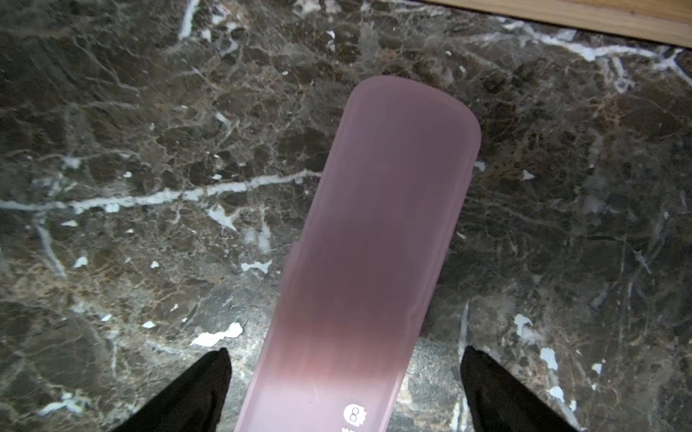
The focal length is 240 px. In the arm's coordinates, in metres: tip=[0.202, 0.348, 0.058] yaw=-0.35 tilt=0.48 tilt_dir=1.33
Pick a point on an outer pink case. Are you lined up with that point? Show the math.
Outer pink case: pixel (356, 347)
Spot straight below the gripper: (347, 327)
Offset right in the image ≈ 0.005 m
Offset up in the image ≈ -0.010 m
Image right, in the arm's axes = (cos(yaw), sin(yaw)) = (cos(-0.35), sin(-0.35)) = (0.939, -0.343)
Image up, in the arm's axes = (-sin(yaw), cos(yaw)) = (0.343, 0.939)
Move = offset right × image right + offset up × image up = 0.005 × (0.939, -0.343) + (-0.010) × (0.343, 0.939) = (0.001, -0.011) m
Target = tip + move = (0.202, 0.348) + (0.001, -0.011) = (0.203, 0.337) m
Distance to move = √(0.001² + (-0.011)²) = 0.011 m
Lined up (within 0.02 m)? 0.011 < 0.02, so yes
